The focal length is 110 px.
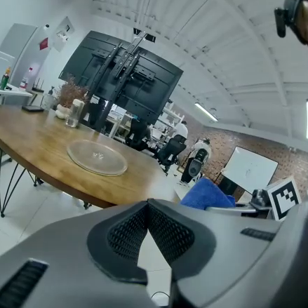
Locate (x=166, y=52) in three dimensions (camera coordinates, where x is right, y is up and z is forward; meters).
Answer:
(0.363, 2.554, 2.059)

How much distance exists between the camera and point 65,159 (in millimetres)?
264

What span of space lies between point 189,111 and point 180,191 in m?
3.35

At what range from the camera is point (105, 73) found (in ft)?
2.62

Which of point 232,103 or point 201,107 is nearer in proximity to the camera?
point 232,103

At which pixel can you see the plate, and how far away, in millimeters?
[96,158], 368 millimeters

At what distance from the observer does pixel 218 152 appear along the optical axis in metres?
3.82

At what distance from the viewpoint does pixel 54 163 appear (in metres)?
0.22

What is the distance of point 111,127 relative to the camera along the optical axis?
2.80 m

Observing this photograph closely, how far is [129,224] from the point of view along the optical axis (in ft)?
0.25

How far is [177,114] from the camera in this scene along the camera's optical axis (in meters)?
4.19

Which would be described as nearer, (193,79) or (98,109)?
(98,109)

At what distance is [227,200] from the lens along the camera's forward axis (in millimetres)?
197

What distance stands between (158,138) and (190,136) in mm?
1654

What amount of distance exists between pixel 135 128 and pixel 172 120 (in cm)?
199.1

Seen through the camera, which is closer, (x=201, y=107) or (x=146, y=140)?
(x=146, y=140)

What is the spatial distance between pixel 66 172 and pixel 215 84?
3.28m

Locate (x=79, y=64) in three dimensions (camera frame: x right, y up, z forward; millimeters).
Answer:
(-769, 937, 740)
